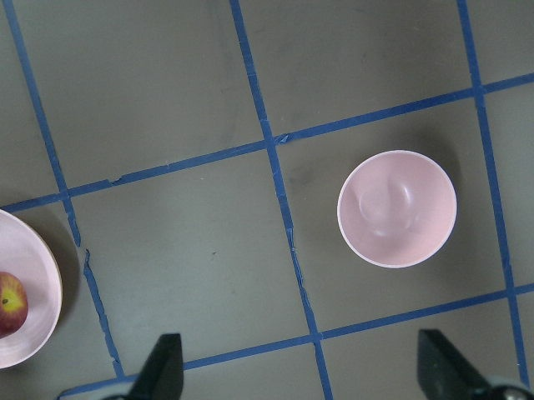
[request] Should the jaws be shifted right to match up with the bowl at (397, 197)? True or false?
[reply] True.
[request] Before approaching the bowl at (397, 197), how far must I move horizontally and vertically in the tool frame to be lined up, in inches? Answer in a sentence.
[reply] The sideways and vertical offset from the gripper's axis to the bowl at (397, 197) is 5.1 in to the right and 1.3 in up.
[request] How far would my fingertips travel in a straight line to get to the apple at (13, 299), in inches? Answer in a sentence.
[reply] From the fingertips, the distance to the apple at (13, 299) comes to 15.5 in.
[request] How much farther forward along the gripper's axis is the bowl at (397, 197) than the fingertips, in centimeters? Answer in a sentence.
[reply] Only counting the approach direction, the bowl at (397, 197) is forward of the fingertip plane by 27.9 cm.
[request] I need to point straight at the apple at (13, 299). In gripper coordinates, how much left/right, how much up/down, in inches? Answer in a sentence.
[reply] To line the gripper up with the apple at (13, 299) in its own frame, it should move 11.6 in to the left and 3.0 in down.
